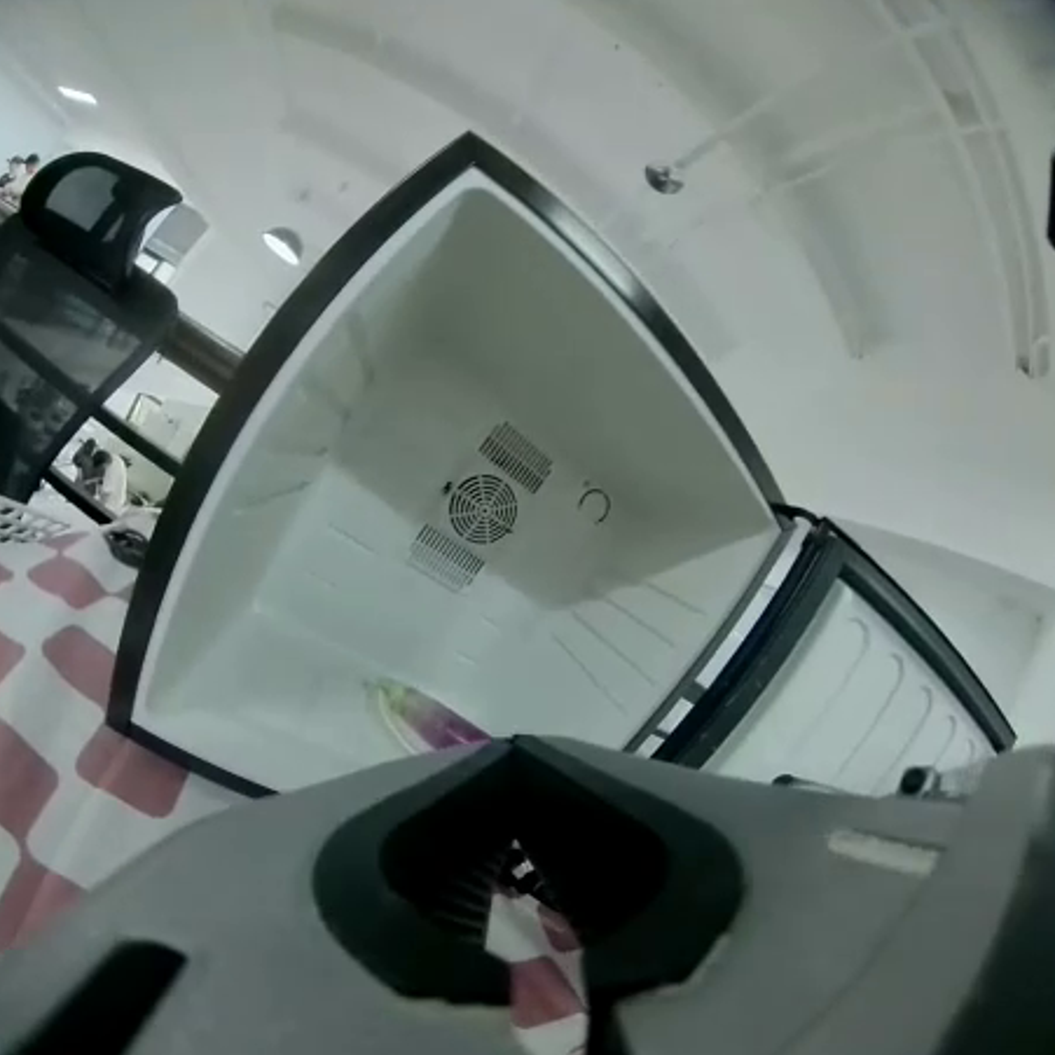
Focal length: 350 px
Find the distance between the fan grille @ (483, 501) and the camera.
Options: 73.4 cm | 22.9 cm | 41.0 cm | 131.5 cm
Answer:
41.0 cm
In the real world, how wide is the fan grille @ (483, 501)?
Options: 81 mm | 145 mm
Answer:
81 mm
